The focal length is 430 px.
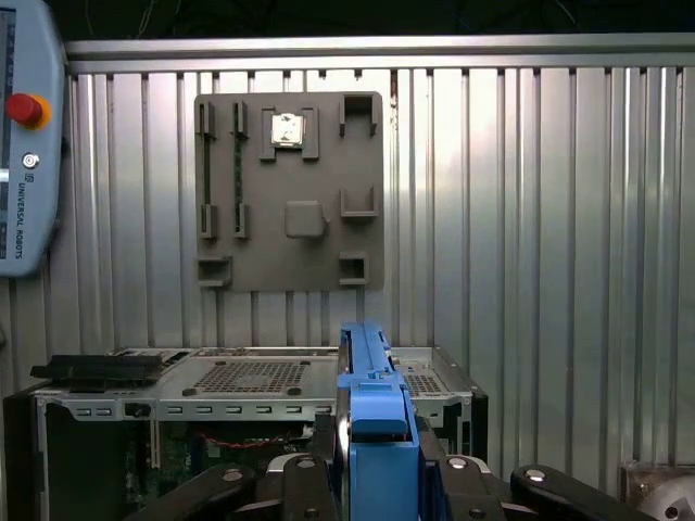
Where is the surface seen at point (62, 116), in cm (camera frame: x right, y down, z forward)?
(-31.8, -16.7, 47.3)

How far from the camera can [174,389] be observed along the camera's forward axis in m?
0.34

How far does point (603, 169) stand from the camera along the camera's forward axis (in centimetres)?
48.0

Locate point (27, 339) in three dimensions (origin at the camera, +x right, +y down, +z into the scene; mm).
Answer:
(-368, 84, 489)

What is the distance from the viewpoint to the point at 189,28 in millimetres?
1291

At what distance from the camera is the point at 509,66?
1.558 feet

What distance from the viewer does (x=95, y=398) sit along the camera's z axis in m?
0.32

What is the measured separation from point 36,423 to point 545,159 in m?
0.54

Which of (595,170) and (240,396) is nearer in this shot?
(240,396)

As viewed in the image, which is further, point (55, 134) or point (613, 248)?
point (613, 248)

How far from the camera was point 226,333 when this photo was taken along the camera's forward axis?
1.600 feet

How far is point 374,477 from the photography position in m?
0.13

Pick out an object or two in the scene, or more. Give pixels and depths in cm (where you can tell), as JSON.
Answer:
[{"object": "grey fixture plate", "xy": [288, 194]}, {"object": "teach pendant", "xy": [22, 141], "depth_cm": 44.2}, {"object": "disk", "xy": [367, 418], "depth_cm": 13.2}]

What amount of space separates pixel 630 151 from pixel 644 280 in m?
0.15

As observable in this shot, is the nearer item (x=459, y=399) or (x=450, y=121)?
(x=459, y=399)

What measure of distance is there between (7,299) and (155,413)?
0.31 meters

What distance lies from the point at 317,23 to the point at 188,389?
1.26 metres

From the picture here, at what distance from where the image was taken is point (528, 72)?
47.5 cm
